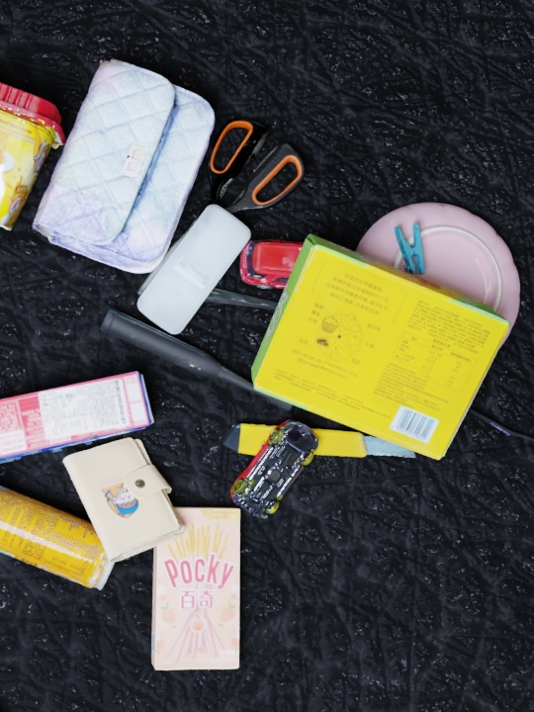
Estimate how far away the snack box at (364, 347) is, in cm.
90.4
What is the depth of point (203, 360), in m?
0.914
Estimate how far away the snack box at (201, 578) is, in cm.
90.0
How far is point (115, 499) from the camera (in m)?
0.865
